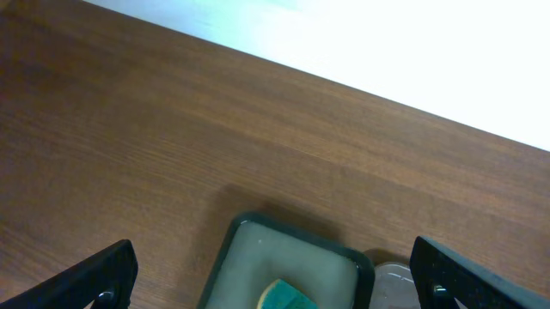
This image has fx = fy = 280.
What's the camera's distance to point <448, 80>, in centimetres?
42.3
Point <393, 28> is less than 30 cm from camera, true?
no
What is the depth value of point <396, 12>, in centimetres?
35.4
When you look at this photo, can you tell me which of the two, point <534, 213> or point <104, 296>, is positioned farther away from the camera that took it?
point <534, 213>
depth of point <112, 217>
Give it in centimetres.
37.3
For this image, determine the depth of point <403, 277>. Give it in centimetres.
37.9
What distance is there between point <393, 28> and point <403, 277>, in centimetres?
34.0
